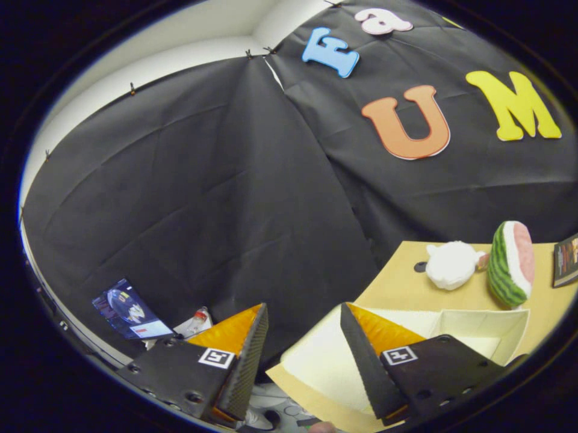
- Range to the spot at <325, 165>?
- 90.3 cm
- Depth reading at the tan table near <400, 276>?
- 57.2 cm
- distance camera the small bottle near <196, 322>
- 75.5 cm
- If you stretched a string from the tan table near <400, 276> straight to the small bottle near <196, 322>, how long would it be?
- 96.1 cm
